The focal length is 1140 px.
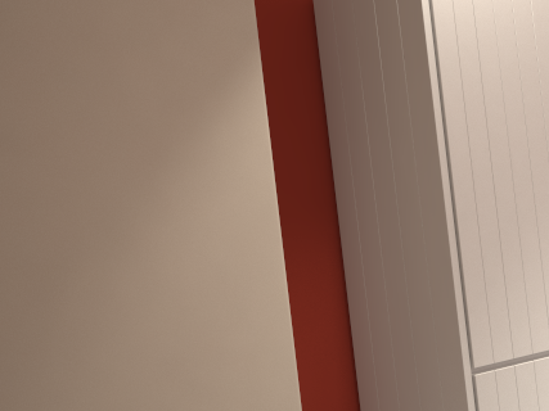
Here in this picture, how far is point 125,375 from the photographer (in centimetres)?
334

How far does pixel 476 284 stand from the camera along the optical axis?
3495 millimetres

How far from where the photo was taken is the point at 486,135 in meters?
3.52

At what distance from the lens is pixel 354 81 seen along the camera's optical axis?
3.88 metres

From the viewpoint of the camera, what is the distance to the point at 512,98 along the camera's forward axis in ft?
11.7

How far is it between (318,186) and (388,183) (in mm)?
413

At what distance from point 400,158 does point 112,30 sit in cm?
99

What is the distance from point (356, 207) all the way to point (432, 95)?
65cm

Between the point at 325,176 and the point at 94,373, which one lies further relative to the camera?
the point at 325,176

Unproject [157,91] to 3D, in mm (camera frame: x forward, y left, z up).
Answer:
(3399, 339, 335)

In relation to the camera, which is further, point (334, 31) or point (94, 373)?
point (334, 31)

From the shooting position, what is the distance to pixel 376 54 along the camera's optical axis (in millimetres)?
3723

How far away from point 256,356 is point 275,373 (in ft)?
0.28

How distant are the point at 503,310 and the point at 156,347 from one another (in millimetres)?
1068

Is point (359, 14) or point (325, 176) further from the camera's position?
point (325, 176)

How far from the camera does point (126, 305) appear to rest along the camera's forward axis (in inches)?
132

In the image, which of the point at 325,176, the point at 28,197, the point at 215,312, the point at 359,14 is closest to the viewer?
the point at 28,197

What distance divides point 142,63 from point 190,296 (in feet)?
2.29

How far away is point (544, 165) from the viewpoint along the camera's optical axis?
3617 millimetres

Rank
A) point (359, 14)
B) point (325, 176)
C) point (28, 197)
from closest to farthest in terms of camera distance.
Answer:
point (28, 197) → point (359, 14) → point (325, 176)

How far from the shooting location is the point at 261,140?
3.54 m

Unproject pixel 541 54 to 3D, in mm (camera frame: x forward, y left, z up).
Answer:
(3624, -866, 491)

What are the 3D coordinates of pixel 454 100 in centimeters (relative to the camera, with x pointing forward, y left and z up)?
(348, -55, 32)
